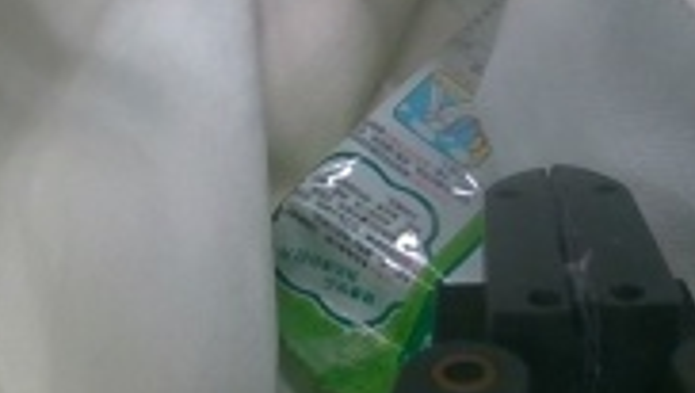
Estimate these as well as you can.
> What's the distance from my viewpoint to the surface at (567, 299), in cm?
Around 7.9 cm
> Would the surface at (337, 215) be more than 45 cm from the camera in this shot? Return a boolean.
False
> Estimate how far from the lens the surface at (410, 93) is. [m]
Around 0.220 m
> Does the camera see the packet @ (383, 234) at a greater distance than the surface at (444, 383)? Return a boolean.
True
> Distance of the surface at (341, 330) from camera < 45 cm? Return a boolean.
True
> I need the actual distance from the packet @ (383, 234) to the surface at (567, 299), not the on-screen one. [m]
Around 0.120 m
